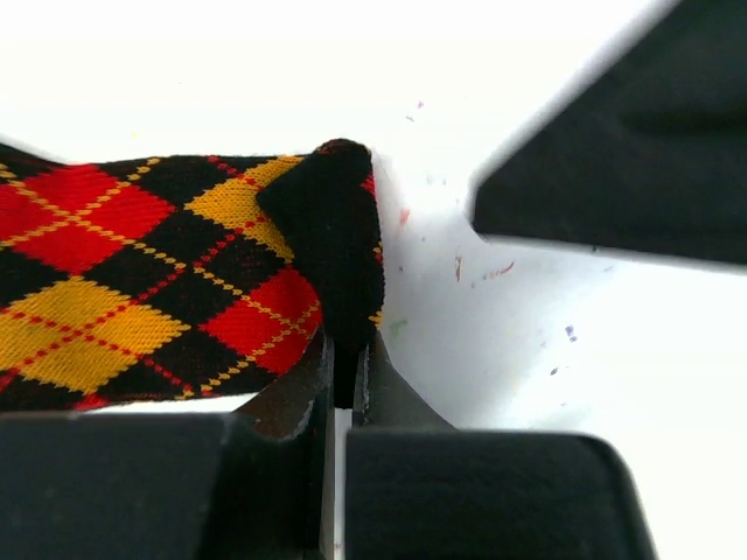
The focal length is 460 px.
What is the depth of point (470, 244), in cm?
16.9
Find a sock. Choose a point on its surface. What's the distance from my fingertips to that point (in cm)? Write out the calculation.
Where the fingertips would meet: pixel (353, 337), depth ≈ 14.9 cm
Sock: pixel (152, 286), depth ≈ 14.2 cm
Forward = object depth − fingertip depth = 14.2 − 14.9 = -0.7 cm
Right of the fingertips ≈ -6.3 cm
Down from the fingertips ≈ -1.7 cm
Distance = √(forward² + right² + down²) = √((-0.7)² + (-6.3)² + (-1.7)²) = 6.6 cm
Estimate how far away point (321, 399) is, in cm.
8.7
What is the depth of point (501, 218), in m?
0.095
